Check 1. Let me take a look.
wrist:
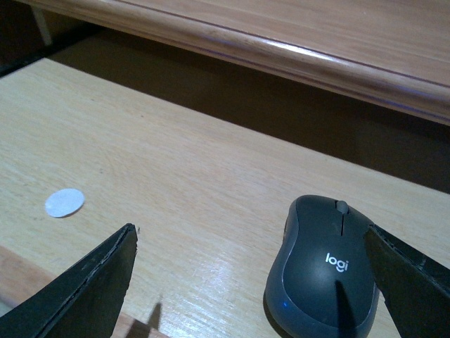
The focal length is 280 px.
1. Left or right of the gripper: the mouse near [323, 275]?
right
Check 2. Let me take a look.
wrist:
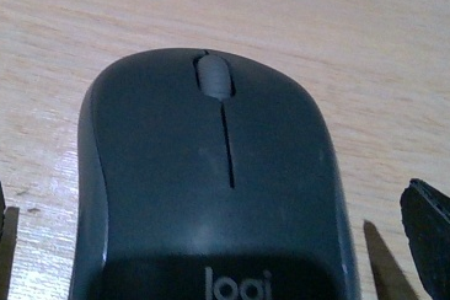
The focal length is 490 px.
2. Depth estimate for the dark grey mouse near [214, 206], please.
8.7cm
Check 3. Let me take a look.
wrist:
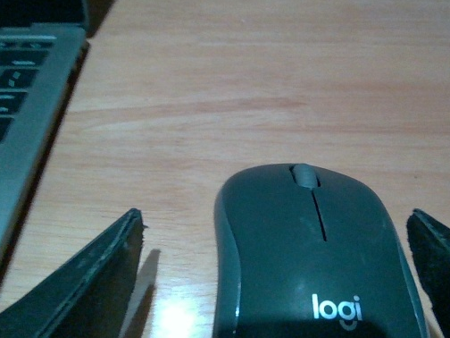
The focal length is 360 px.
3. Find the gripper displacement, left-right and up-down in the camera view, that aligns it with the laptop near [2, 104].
left: 12.1cm; up: 0.3cm
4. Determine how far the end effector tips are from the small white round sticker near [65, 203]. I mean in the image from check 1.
15.0cm
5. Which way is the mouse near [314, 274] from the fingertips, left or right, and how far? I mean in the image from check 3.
right: 1.0cm
